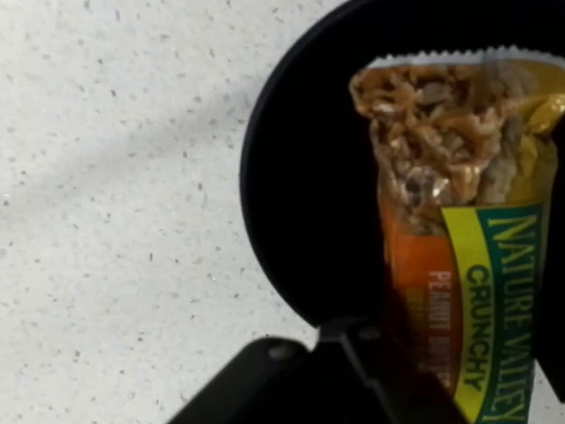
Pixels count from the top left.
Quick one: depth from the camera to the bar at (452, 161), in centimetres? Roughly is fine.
About 13 cm from the camera.
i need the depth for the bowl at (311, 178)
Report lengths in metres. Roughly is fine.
Estimated at 0.19 m.
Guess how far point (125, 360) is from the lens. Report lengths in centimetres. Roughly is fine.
Approximately 29 cm.
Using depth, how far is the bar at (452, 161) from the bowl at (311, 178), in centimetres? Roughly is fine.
I'd say 6 cm.
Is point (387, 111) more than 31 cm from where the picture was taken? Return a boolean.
false
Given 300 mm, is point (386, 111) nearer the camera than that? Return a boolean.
true
